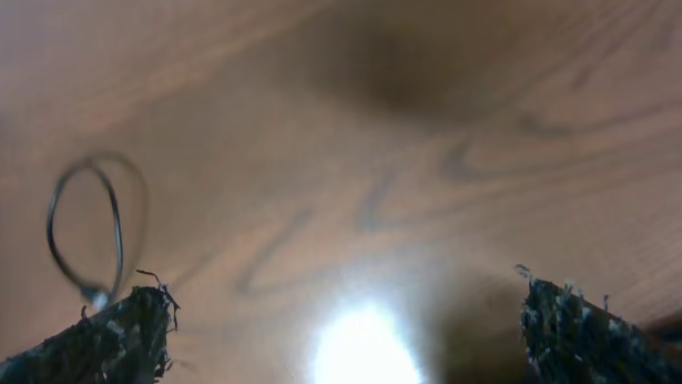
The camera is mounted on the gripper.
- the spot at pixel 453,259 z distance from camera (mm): 325
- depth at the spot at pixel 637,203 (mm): 301
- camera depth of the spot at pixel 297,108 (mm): 361
